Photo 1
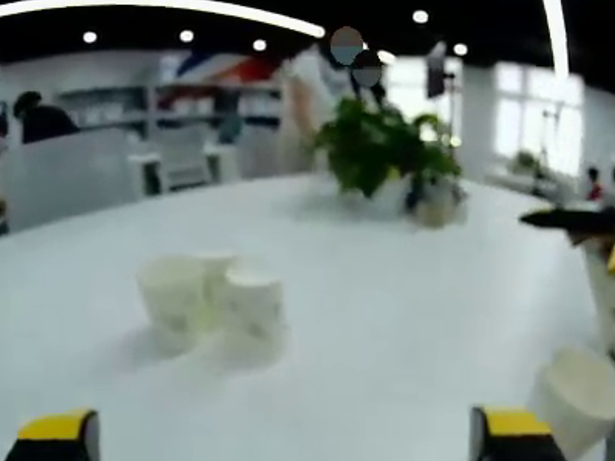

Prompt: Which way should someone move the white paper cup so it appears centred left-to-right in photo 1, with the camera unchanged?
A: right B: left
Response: A

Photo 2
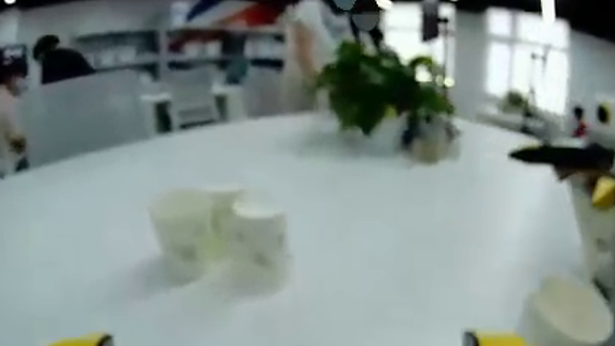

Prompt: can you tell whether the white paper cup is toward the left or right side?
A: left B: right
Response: A

